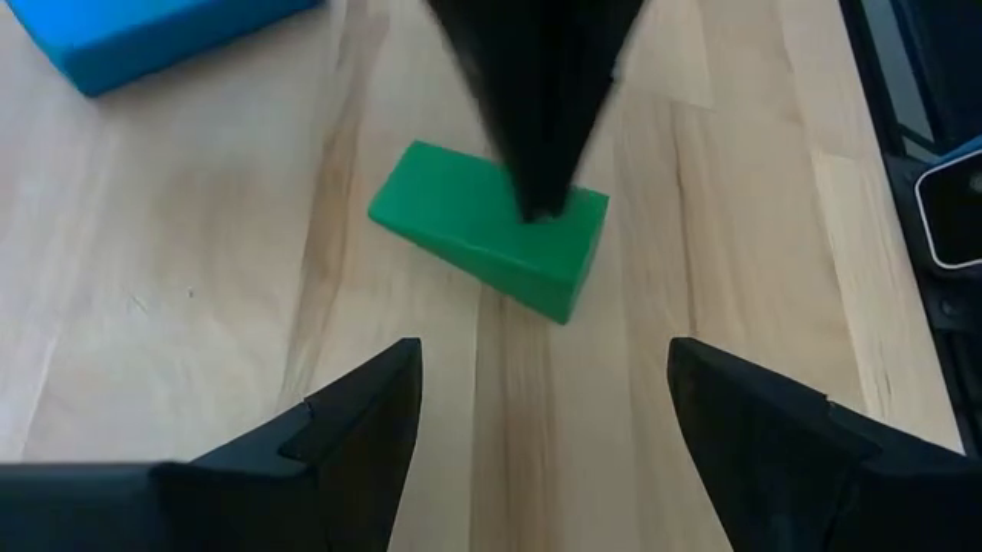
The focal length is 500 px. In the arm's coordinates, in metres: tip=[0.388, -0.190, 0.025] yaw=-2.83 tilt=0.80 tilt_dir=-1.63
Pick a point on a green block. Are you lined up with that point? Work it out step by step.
Green block: pixel (445, 200)
Where the gripper would land if lowered vertically: (496, 388)
Error right in the picture ~ -0.019 m
Error up in the picture ~ 0.049 m
Picture right, in the arm's axes = (cos(yaw), sin(yaw)) = (cos(-2.83), sin(-2.83)) = (-0.952, -0.307)
Picture up, in the arm's axes = (-sin(yaw), cos(yaw)) = (0.307, -0.952)
Move = error right * picture right + error up * picture up = -0.019 * (-0.952, -0.307) + 0.049 * (0.307, -0.952) = (0.033, -0.041) m
New position = tip + move = (0.388, -0.190) + (0.033, -0.041) = (0.421, -0.231) m
Distance to move = sqrt(0.033**2 + (-0.041)**2) = 0.053 m
Lined up (within 0.02 m)? 0.053 >= 0.02, so no
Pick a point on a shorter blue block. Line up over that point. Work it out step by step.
Shorter blue block: pixel (111, 40)
Where the gripper would land if lowered vertically: (496, 388)
Error right in the picture ~ -0.103 m
Error up in the picture ~ 0.075 m
Picture right, in the arm's axes = (cos(yaw), sin(yaw)) = (cos(-2.83), sin(-2.83)) = (-0.952, -0.307)
Picture up, in the arm's axes = (-sin(yaw), cos(yaw)) = (0.307, -0.952)
Move = error right * picture right + error up * picture up = -0.103 * (-0.952, -0.307) + 0.075 * (0.307, -0.952) = (0.121, -0.040) m
New position = tip + move = (0.388, -0.190) + (0.121, -0.040) = (0.509, -0.230) m
Distance to move = sqrt(0.121**2 + (-0.040)**2) = 0.127 m
Lined up to begin with (within 0.02 m)? 0.127 >= 0.02, so no
